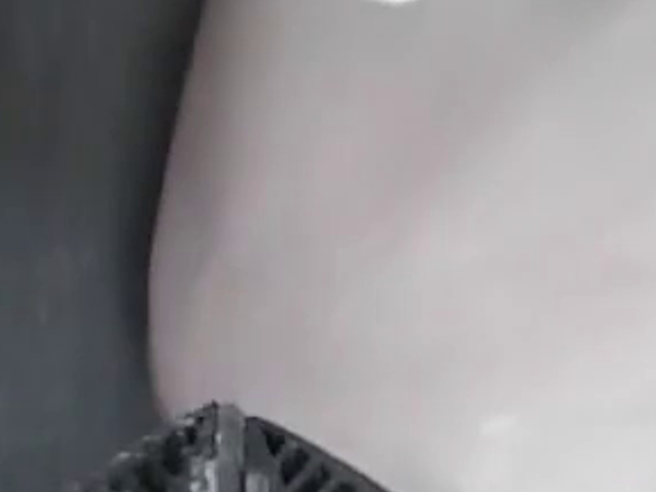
- What's the camera depth reading for the point at x=217, y=349? Give it in centimetres. Leave out the unit.
= 18.0
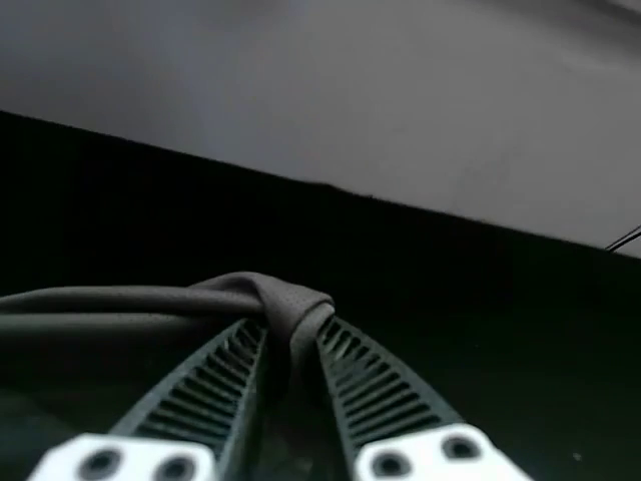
- What's the camera depth reading for the point at x=536, y=33? Give it in centimetres. Leave out the unit.
= 40.5
